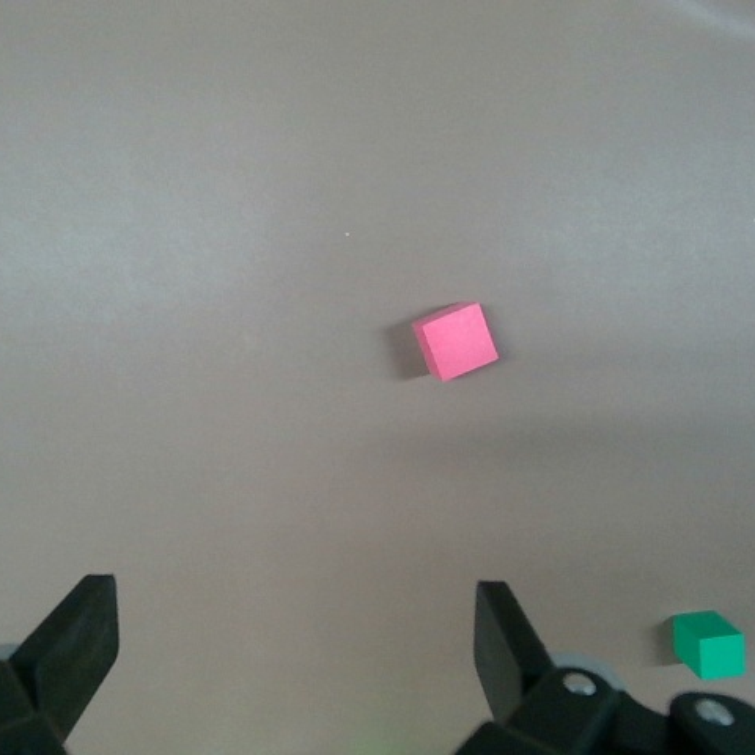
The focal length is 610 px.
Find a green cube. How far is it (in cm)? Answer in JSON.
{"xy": [705, 642], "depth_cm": 66.0}
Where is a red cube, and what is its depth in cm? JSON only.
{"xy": [456, 338], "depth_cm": 58.9}
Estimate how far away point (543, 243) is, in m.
0.637
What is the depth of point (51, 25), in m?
0.590
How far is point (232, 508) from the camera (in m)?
0.668
